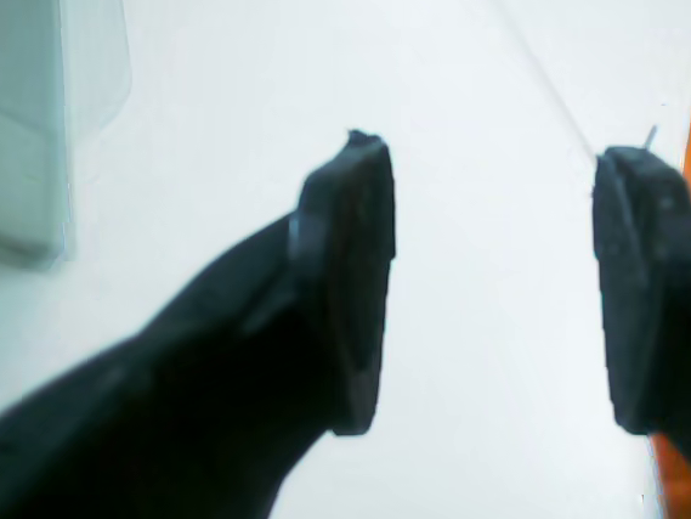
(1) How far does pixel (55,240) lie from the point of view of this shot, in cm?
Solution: 49.0
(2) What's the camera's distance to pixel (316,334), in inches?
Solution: 3.3
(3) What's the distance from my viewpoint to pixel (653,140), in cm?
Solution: 26.7
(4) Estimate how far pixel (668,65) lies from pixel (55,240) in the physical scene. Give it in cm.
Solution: 40.1
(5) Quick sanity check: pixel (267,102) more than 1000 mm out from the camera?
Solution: Nope.
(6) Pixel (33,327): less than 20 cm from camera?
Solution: Nope.
